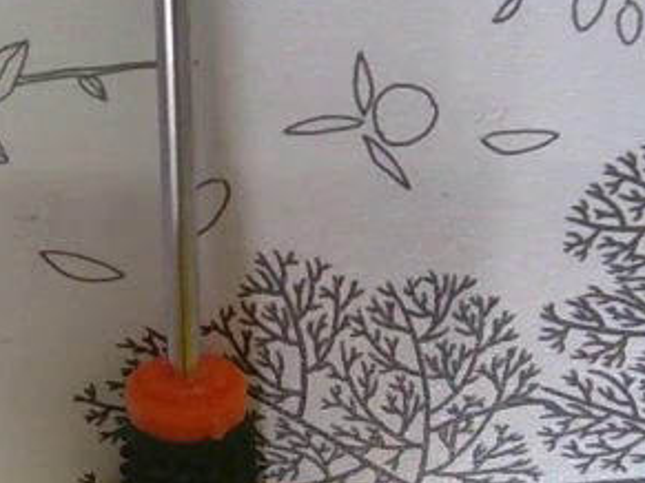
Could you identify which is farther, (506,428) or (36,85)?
(506,428)

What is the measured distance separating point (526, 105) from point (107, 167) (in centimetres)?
3.7

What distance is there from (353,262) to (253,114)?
0.69 inches

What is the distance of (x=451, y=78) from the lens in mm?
77

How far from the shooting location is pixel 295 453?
0.09 m

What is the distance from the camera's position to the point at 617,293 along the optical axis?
0.09 m

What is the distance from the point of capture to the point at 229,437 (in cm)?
8.2

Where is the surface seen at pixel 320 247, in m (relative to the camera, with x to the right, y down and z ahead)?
(0.000, 0.000, 0.082)

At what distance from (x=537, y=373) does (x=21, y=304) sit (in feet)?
0.17

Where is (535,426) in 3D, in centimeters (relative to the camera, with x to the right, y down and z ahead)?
(2.1, 1.9, 9.4)

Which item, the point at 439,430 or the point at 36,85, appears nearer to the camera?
the point at 36,85

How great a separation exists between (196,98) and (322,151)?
1.2 cm

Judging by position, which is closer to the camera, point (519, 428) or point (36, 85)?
point (36, 85)

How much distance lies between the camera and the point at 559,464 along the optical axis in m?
0.10

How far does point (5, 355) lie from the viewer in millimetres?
82

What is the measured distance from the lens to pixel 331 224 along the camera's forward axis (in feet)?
0.27

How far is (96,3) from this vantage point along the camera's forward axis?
70mm

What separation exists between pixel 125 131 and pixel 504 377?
0.04m

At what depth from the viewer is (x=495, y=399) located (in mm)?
92

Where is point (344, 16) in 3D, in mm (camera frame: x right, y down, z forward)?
(2, -19, 74)
